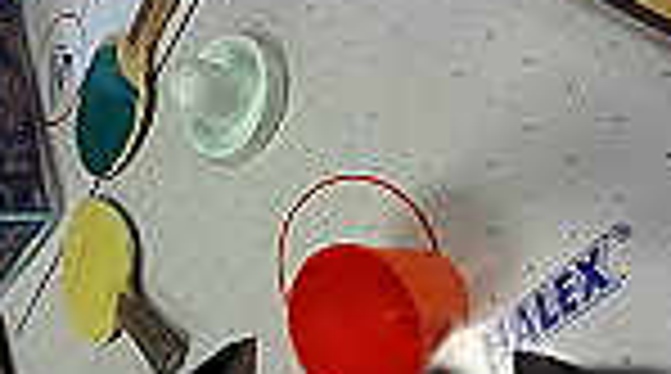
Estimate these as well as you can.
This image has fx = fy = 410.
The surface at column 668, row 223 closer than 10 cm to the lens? Nope
